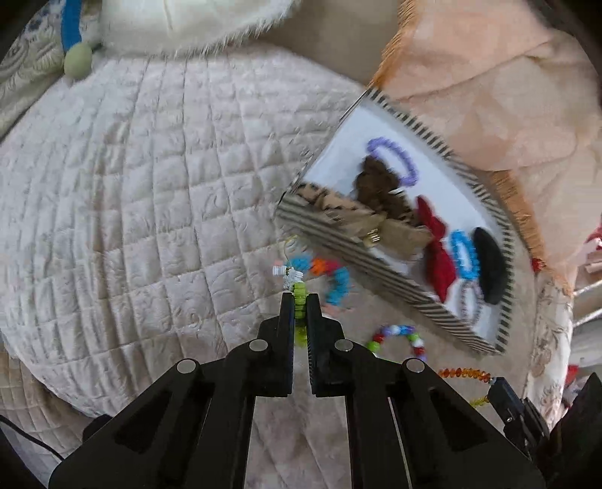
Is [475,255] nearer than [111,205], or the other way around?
[111,205]

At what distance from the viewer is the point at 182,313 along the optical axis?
0.141m

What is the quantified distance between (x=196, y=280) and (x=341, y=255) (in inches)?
4.40

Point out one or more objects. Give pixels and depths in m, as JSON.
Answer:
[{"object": "striped-rim white tray", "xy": [378, 275], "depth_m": 0.180}]

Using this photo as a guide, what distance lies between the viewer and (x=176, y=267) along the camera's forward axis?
0.150 meters

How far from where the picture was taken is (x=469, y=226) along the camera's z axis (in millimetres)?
274

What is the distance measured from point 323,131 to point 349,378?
24.5 cm

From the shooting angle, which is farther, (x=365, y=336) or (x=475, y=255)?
(x=475, y=255)

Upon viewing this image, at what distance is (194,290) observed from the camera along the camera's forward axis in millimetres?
149

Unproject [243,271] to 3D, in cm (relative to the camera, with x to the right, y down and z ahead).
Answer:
(-3.9, 1.8, 16.5)

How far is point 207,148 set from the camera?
0.189 meters

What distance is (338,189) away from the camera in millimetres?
211

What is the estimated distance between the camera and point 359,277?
19.1 centimetres

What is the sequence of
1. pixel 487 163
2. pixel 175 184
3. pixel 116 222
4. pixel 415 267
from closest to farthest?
pixel 116 222
pixel 175 184
pixel 415 267
pixel 487 163

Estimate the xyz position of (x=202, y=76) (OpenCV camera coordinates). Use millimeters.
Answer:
(-119, -214, 216)

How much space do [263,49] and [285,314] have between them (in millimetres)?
406

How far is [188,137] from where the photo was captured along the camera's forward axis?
0.609ft

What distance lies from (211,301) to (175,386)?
0.100 metres
